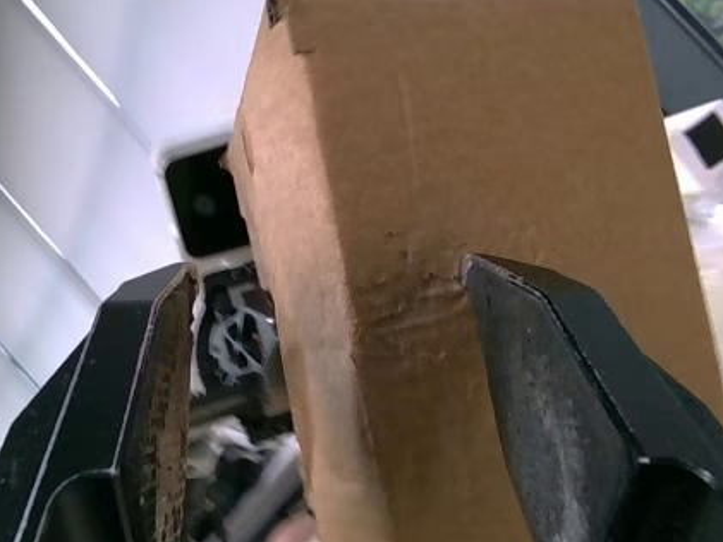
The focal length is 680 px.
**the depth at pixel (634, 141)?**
About 11.9 cm

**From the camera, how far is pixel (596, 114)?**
About 11.6 cm

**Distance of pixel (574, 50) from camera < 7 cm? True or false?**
False

